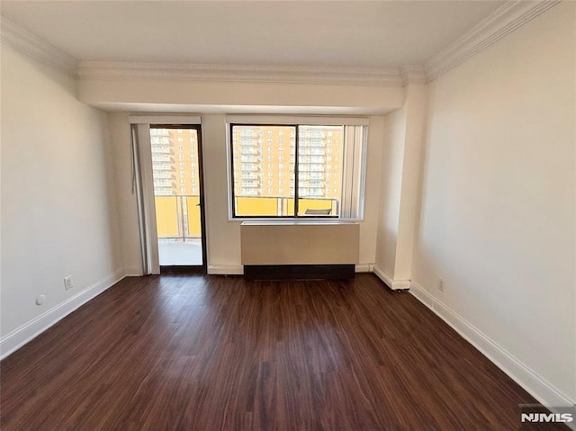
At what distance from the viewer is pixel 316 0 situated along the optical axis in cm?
164

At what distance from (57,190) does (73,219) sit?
0.35 metres

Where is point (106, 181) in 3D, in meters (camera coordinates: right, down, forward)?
(-2.30, -0.43, 3.09)

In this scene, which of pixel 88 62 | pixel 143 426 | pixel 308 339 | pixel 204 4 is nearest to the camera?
pixel 143 426

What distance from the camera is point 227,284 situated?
3203 millimetres

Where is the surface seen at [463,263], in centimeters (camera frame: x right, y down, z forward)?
(156, 42, 217)

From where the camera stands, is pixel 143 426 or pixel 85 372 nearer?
pixel 143 426

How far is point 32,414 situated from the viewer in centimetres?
142

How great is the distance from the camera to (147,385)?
1.62 meters

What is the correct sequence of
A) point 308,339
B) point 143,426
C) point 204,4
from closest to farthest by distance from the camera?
1. point 143,426
2. point 204,4
3. point 308,339

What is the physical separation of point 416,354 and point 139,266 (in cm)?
347

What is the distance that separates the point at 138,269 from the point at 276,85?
3.05 meters

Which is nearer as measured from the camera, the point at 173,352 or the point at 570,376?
the point at 570,376

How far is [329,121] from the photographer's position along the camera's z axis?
324cm

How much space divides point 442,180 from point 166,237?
11.8ft

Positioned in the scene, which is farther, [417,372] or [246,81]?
[246,81]

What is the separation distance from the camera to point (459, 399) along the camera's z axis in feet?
4.99

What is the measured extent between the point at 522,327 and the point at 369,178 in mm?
2248

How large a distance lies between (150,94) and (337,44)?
2006 mm

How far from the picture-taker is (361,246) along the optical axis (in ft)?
11.8

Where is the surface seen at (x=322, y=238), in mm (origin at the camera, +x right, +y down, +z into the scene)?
(466, 315, 3285)

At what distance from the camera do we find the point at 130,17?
6.01 feet

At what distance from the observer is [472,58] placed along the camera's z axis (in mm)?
2068
